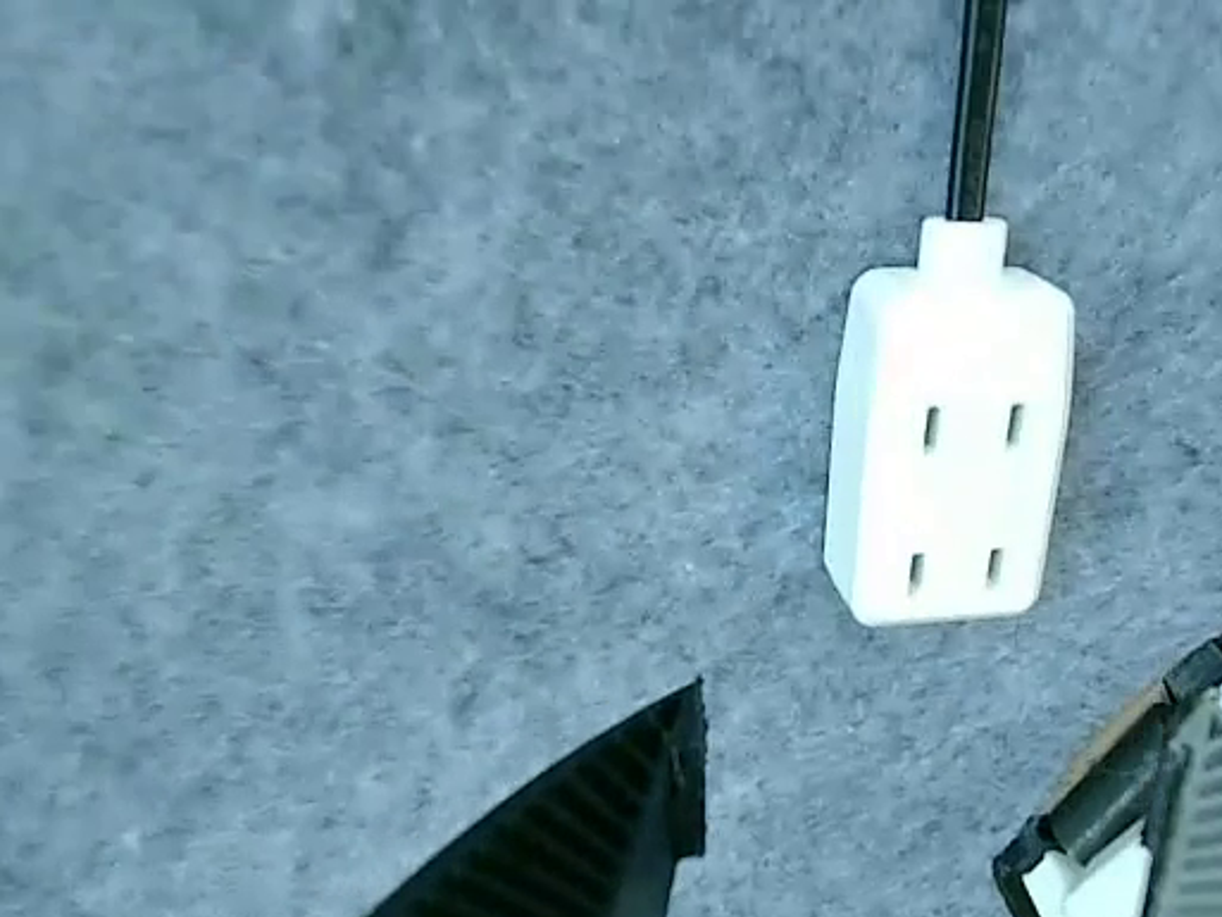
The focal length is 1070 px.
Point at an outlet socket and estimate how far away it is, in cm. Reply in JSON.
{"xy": [949, 444], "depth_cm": 14.5}
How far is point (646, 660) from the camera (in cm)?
18.2
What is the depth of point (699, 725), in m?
0.120
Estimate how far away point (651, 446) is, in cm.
15.9
